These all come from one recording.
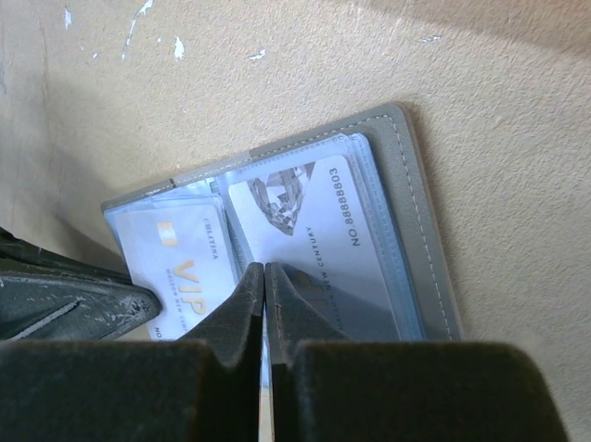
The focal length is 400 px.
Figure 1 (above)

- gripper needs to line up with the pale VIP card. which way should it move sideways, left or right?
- Left
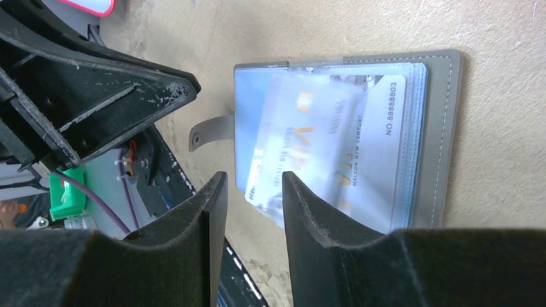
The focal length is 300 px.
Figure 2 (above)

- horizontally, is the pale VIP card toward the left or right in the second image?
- Right
